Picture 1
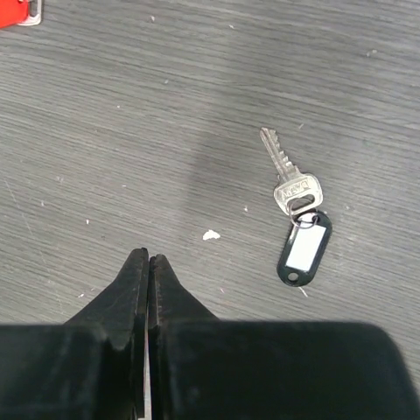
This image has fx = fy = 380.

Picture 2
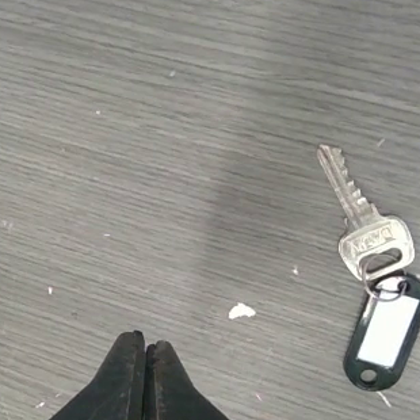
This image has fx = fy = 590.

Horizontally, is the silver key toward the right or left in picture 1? right
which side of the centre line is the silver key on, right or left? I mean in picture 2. right
